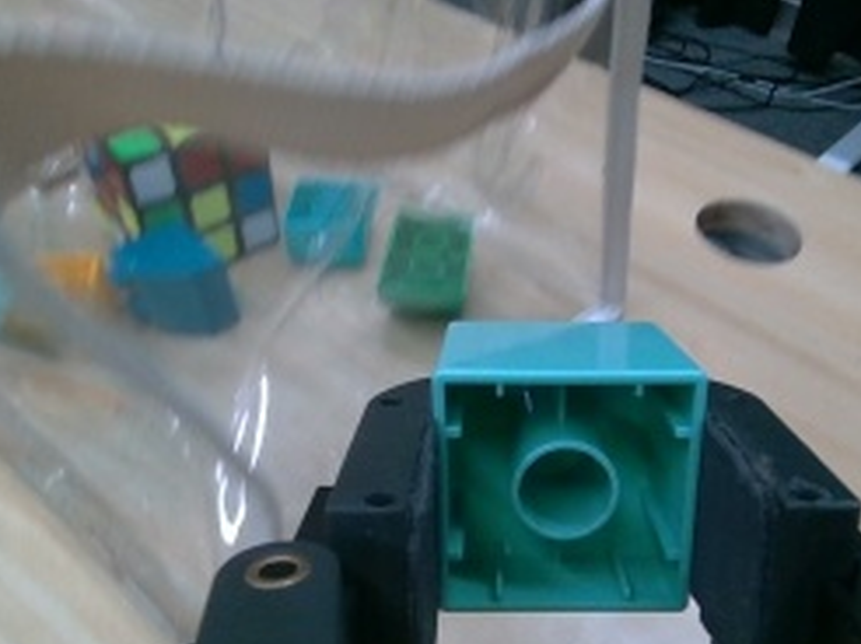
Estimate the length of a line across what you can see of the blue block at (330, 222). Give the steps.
Physical span ≈ 3.5 cm
Edges: (285, 222), (369, 222)
Span in the image = 369 − 285 = 84 px
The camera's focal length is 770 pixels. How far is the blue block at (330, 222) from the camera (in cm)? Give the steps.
Depth = focal length × physical span ÷ span in the image = 770 × 3.5 ÷ 84 = 32.1 cm
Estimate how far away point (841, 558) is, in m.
0.070
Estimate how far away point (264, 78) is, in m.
0.109
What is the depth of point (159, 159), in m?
0.265
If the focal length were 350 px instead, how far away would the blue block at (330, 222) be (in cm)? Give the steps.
Depth = focal length × physical span ÷ span in the image = 350 × 3.5 ÷ 84 = 14.6 cm
